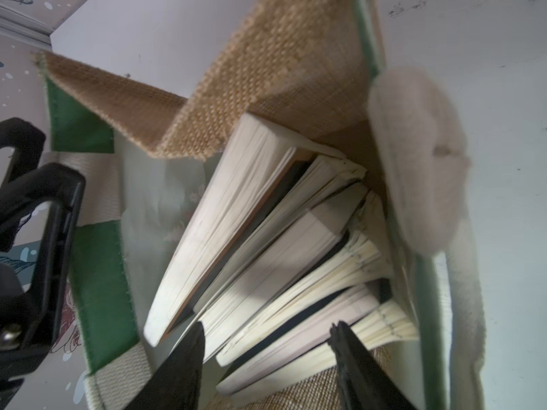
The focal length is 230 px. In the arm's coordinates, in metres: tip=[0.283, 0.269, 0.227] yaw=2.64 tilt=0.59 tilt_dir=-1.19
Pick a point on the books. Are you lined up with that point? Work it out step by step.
Books: at (227, 213)
Going straight down, the gripper lands at: (298, 298)
Error right in the image: about -0.026 m
Error up in the image: about 0.044 m
Image right, in the arm's axes = (cos(yaw), sin(yaw)) = (cos(2.64), sin(2.64)) = (-0.877, 0.481)
Image up, in the arm's axes = (-sin(yaw), cos(yaw)) = (-0.481, -0.877)
Move = error right * image right + error up * image up = -0.026 * (-0.877, 0.481) + 0.044 * (-0.481, -0.877) = (0.002, -0.051) m
New position = tip + move = (0.283, 0.269) + (0.002, -0.051) = (0.285, 0.218) m
Distance to move = sqrt(0.002^2 + (-0.051)^2) = 0.051 m
Lined up (within 0.02 m)? 0.051 >= 0.02, so no
